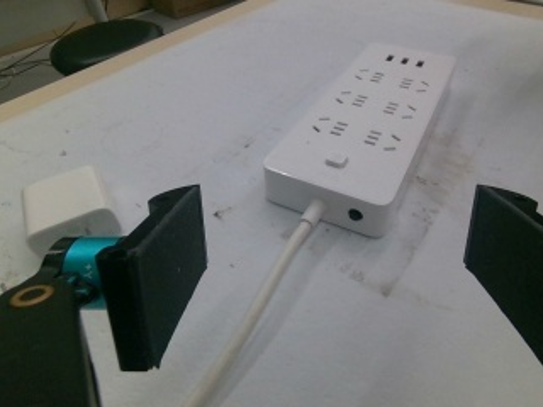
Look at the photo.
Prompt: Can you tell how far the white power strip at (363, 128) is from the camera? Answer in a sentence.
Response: The white power strip at (363, 128) sits about 0.258 m away.

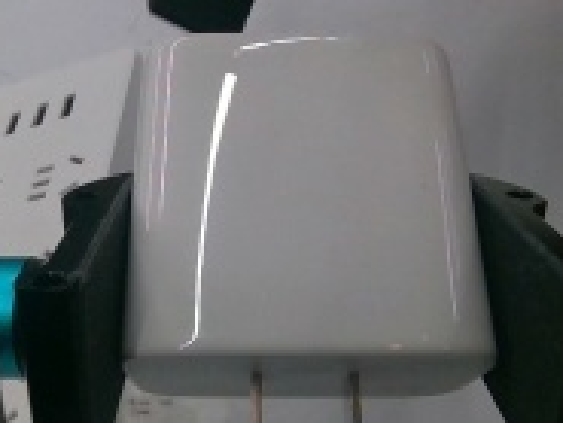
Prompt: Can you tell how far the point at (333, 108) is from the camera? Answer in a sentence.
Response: The point at (333, 108) sits about 0.102 m away.

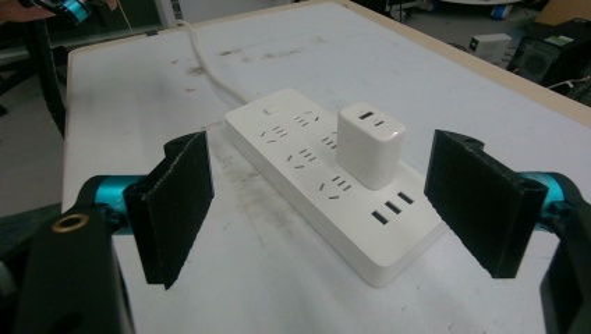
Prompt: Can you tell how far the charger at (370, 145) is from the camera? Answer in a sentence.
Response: The charger at (370, 145) sits about 0.207 m away.

